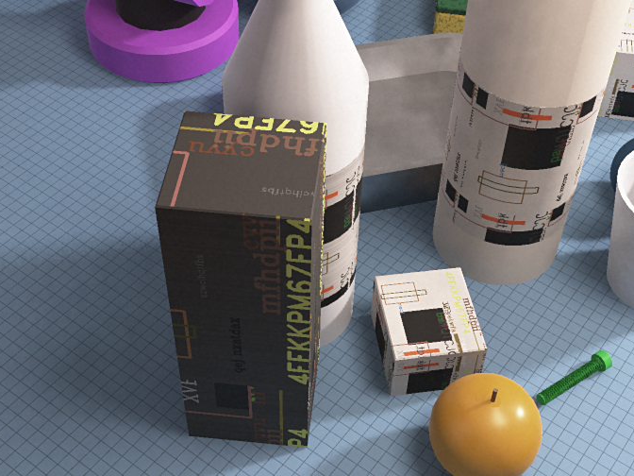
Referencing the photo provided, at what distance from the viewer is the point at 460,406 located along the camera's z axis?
52.7 cm

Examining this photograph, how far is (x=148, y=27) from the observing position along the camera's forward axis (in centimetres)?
78.4

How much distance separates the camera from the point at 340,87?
0.480 m

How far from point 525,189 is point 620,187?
0.061 meters

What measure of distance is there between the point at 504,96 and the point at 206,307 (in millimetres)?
206

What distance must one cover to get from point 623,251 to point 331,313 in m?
0.191

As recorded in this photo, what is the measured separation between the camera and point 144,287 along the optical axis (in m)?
0.650

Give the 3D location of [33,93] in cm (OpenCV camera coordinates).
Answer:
(-22.6, -11.5, 78.3)

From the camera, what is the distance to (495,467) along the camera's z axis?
1.704 feet

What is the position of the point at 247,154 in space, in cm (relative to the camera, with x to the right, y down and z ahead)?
(-3.2, -3.9, 45.6)

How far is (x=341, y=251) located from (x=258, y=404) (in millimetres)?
99

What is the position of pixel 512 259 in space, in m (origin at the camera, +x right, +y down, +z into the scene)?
(0.128, 0.014, 0.637)

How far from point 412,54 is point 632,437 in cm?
35.9

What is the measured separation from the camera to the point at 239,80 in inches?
19.06

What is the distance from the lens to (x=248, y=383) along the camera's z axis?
20.74 inches

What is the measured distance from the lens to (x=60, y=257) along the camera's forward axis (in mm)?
667

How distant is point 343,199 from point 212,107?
27.6 centimetres

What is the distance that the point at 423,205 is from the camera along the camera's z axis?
2.318 ft
